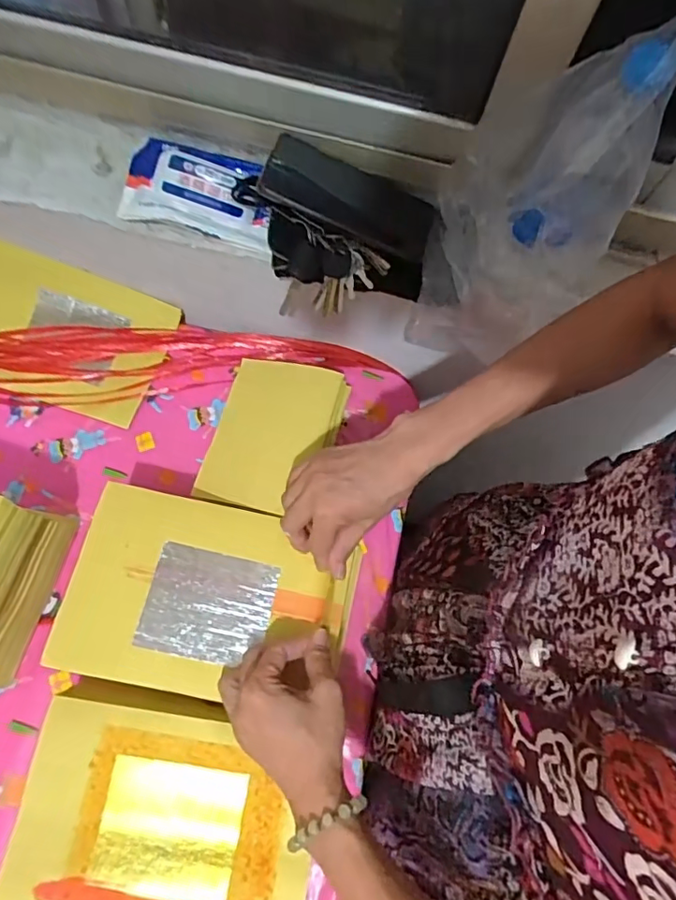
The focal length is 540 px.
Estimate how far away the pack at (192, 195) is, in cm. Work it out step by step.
Edge pixels: (126, 178), (268, 213)
Physical span ≈ 14.8 cm
Span in the image = √((268 - 126)² + (213 - 178)²) = 146 px
Distance from the camera = focal length × physical span / span in the image = 540 × 14.8 / 146 = 54.7 cm
